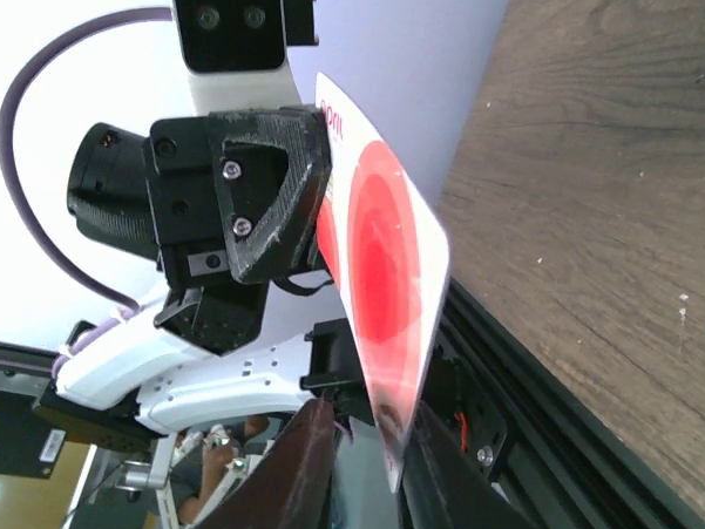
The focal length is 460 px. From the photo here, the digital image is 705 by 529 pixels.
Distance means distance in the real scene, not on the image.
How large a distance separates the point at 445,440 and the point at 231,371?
15.10 inches

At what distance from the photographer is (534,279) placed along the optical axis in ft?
1.272

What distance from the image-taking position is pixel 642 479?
24.9 cm

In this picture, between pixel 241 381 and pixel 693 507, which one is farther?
pixel 241 381

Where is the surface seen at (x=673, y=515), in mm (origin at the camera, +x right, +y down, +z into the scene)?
(163, 127, 229)

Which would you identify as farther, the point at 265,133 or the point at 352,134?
the point at 265,133

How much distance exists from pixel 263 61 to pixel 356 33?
19.89 inches

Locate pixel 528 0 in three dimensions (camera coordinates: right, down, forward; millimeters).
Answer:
(206, -309, 525)

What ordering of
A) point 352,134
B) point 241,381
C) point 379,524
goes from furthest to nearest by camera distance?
point 379,524, point 241,381, point 352,134

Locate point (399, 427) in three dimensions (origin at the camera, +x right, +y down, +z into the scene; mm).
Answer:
(9, 31, 87)

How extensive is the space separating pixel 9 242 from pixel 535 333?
2.280 ft

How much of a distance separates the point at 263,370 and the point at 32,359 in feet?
1.706

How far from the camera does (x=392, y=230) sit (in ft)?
0.278

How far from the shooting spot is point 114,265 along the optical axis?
0.658 meters

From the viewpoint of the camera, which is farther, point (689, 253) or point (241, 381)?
point (241, 381)

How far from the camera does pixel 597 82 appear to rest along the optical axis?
0.367 meters

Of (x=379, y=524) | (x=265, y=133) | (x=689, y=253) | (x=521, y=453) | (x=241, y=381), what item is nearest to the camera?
(x=265, y=133)

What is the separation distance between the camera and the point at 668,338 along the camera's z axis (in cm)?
25.3

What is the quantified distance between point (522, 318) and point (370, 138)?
0.339 metres

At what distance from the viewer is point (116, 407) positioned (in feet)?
1.463

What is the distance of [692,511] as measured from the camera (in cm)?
22.0

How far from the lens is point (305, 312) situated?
29.36 inches

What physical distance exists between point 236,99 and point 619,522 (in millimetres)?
299
